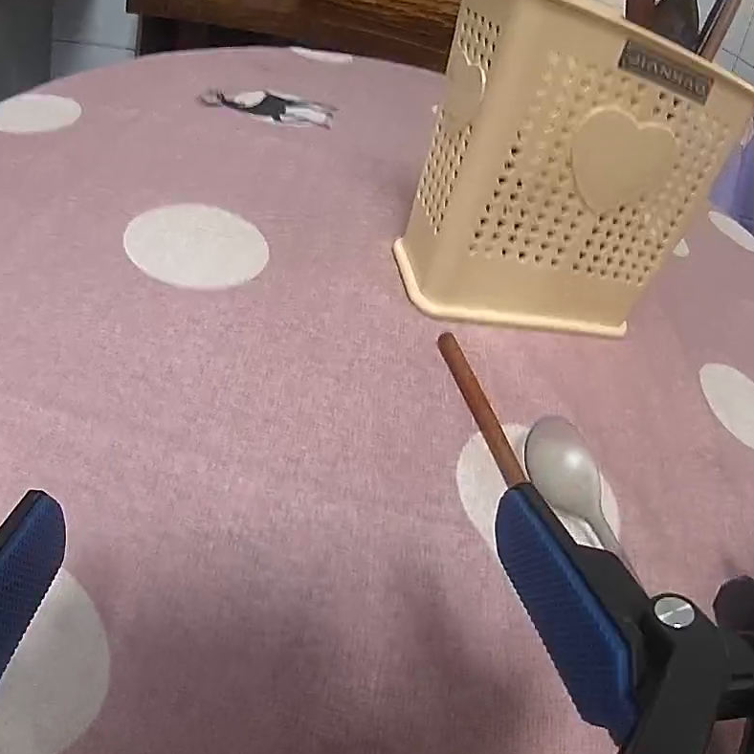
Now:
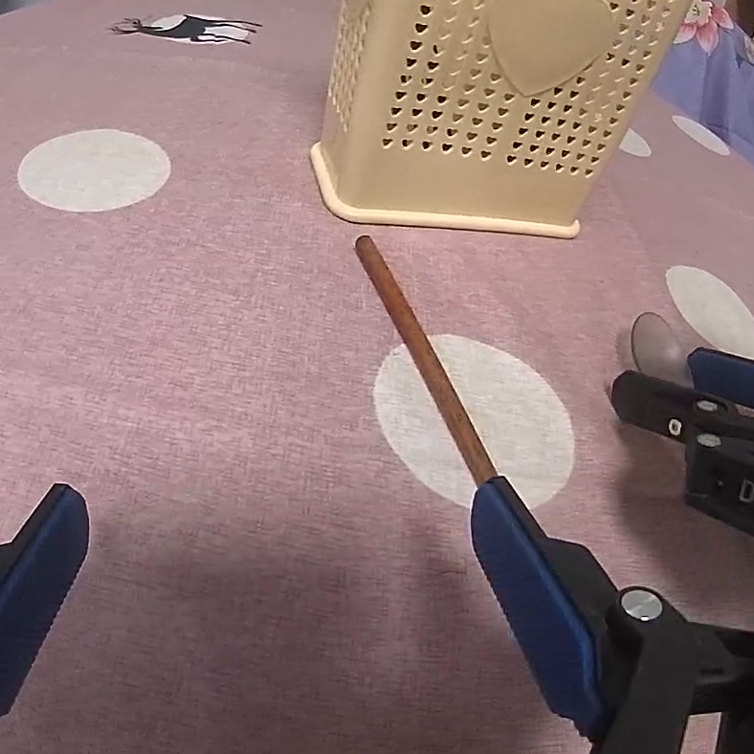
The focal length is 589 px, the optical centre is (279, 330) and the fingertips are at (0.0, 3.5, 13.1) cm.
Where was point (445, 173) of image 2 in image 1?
[518, 278]
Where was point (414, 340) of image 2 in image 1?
[490, 429]
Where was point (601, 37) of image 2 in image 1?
[664, 163]
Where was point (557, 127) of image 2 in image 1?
[618, 241]
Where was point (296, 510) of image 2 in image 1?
[394, 573]
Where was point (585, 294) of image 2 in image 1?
[631, 391]
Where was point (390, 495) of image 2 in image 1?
[470, 562]
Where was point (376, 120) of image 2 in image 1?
[466, 229]
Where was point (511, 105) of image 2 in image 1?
[581, 221]
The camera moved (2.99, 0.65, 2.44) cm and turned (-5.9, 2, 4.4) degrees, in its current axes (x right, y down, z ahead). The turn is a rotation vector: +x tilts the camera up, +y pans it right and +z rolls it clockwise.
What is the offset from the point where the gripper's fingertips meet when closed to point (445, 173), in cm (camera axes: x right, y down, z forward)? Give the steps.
Same point in image 1: (518, 278)
Lens distortion: too large to triangulate
Depth by eye ~ 23.3 cm
Right of the camera ~ 6.9 cm
Down from the camera ~ -6.5 cm
From the fingertips = (right, down, depth) - fingertips = (6.9, -6.5, 23.3) - (0.0, 3.5, 13.1) = (6.9, -10.0, 10.2) cm
Between the fingers? no
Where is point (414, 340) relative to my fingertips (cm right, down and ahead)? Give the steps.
Same point in image 1: (490, 429)
Lens distortion: too large to triangulate
Depth by eye ~ 19.5 cm
Right of the camera = (x - centre x) * depth / focal length = (414 - 279) * 19.5 / 589 = 4.5 cm
Down from the camera = (y - centre y) * depth / focal length = (340 - 330) * 19.5 / 589 = 0.3 cm
From the fingertips = (right, down, depth) - fingertips = (4.5, 0.3, 19.5) - (0.0, 3.5, 13.1) = (4.5, -3.2, 6.4) cm
Between the fingers? no
